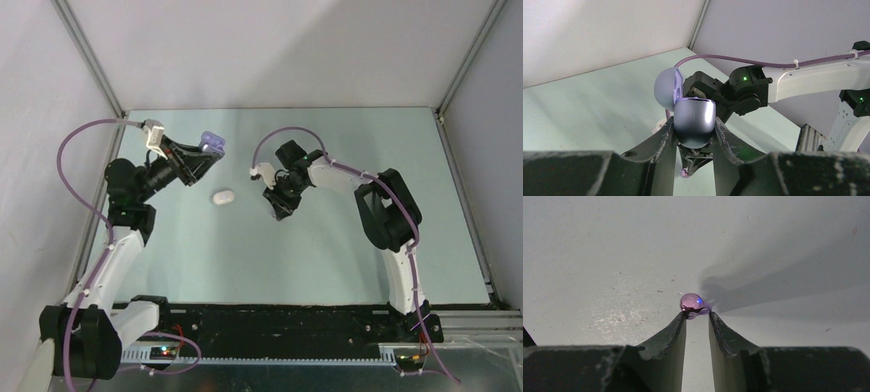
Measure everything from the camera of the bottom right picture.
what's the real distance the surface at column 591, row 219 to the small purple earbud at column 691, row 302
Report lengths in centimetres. 11.4 centimetres.
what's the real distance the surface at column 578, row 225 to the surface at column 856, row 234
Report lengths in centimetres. 21.5 centimetres.
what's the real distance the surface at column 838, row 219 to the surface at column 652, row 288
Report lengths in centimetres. 14.6 centimetres.
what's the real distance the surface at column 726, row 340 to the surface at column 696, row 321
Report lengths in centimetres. 7.9 centimetres.
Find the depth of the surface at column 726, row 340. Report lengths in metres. 0.085 metres.
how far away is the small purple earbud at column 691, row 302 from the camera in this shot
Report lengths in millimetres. 152 millimetres.
